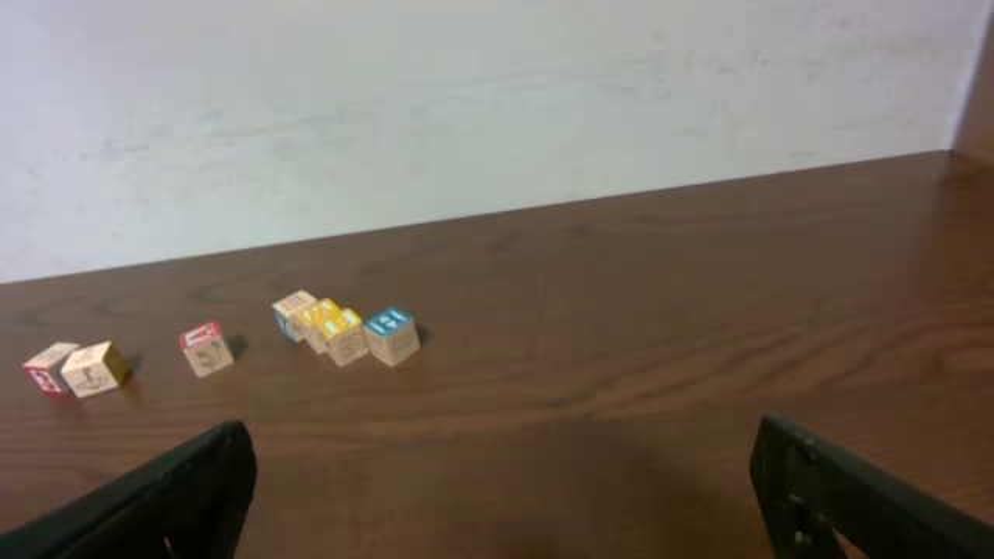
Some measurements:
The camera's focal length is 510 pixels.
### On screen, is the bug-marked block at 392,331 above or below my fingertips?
The bug-marked block at 392,331 appears above the fingertips in the camera image.

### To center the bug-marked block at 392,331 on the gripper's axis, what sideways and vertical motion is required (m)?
Move 0.078m to the left and 0.124m down.

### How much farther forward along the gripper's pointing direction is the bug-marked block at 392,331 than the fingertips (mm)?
Approximately 258mm.

